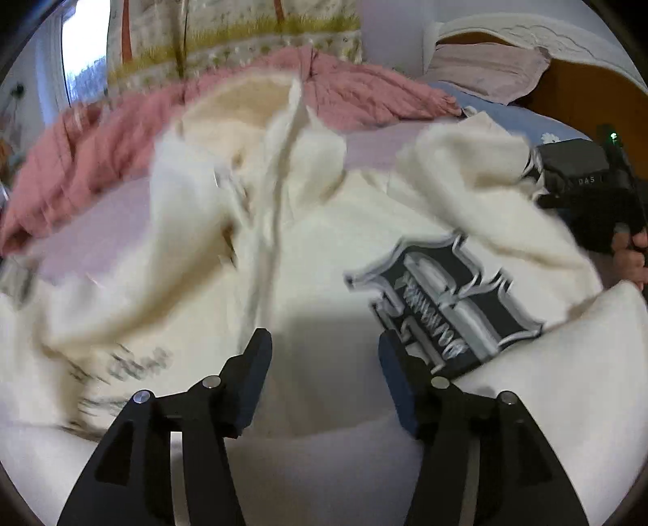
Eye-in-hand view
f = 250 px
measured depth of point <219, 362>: 5.2in
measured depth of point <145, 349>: 5.3in
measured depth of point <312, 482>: 3.3in
